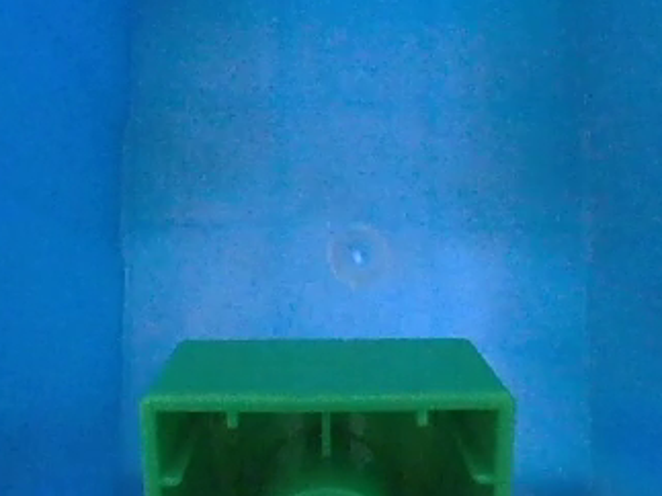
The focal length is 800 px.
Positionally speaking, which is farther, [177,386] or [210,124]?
[210,124]

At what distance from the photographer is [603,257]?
20.7 centimetres

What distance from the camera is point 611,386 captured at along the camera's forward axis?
0.20m

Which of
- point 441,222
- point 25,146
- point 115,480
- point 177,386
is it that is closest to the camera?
point 177,386

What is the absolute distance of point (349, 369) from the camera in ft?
0.25

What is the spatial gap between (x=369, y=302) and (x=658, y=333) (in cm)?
7.3

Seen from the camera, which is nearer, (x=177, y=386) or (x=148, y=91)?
(x=177, y=386)

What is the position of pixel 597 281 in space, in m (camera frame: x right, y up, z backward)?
(0.070, -0.009, -0.211)

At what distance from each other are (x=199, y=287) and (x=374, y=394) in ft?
0.49

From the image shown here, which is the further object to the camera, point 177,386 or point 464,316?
point 464,316

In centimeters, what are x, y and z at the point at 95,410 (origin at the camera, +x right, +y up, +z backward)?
(-5.4, -3.7, -18.1)

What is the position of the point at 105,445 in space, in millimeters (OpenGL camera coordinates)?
(-54, -48, -190)

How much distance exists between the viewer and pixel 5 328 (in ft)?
0.43

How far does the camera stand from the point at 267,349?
0.08m

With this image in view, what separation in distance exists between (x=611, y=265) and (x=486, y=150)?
46 mm

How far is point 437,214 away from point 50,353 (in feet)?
0.36

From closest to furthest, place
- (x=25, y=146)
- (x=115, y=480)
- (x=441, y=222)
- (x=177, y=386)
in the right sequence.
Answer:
(x=177, y=386), (x=25, y=146), (x=115, y=480), (x=441, y=222)

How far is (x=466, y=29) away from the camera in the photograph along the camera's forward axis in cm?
22.8

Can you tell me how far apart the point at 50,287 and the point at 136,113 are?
3.12 inches

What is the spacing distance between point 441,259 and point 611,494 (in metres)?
0.07

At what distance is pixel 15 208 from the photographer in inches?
5.40

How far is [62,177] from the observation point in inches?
6.43

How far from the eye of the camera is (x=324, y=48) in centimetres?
22.7
